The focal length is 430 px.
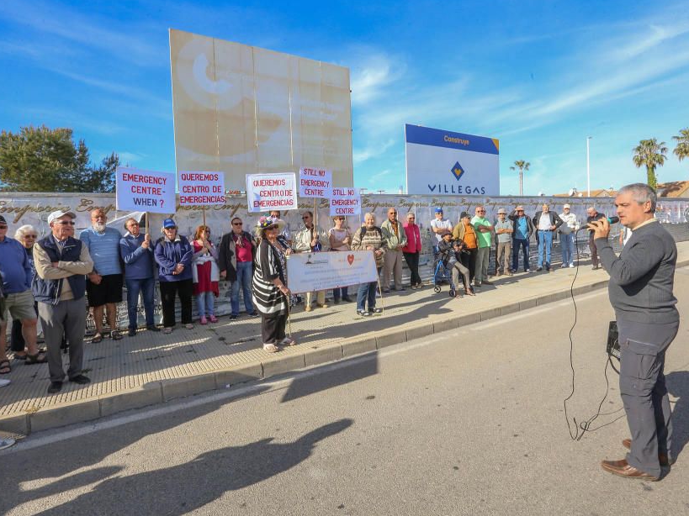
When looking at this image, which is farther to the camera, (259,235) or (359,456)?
(259,235)

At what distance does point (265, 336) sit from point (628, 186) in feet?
14.7

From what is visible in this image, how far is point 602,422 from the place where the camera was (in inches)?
137

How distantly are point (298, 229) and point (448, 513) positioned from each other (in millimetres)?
7481

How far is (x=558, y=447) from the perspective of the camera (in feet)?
10.3

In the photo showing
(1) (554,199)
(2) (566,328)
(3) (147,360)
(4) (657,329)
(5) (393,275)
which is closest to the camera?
(4) (657,329)

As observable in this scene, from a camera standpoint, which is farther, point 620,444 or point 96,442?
point 96,442

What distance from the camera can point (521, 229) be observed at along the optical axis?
12078mm

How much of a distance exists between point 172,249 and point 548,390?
584cm

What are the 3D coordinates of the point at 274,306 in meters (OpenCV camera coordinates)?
(-0.91, 0.64, 5.67)

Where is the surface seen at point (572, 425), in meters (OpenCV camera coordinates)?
(1.87, 1.37, 3.45)

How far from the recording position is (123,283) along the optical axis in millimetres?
7142

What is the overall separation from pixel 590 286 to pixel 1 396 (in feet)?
35.8

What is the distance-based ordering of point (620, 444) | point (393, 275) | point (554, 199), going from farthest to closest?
1. point (554, 199)
2. point (393, 275)
3. point (620, 444)

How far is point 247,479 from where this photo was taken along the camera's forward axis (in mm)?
2990

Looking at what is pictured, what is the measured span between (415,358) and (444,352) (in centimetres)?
46

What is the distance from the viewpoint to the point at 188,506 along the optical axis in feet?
8.96

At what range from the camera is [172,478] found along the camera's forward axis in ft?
10.1

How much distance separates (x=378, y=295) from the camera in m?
9.57

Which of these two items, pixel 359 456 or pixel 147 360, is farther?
pixel 147 360

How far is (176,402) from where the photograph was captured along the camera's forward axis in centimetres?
449

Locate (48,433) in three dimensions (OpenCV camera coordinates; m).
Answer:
(-2.68, 1.59, 3.97)

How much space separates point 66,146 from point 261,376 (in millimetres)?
41249
